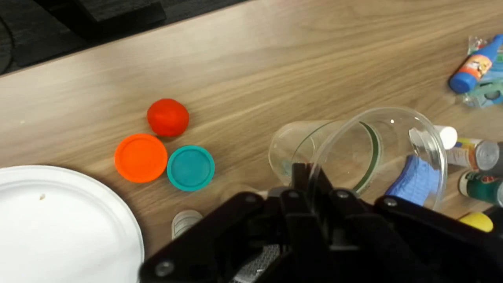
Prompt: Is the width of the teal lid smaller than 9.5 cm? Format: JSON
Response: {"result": true}

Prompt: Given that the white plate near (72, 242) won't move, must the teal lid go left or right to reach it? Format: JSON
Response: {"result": "left"}

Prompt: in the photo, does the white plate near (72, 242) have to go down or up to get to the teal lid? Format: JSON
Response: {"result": "up"}

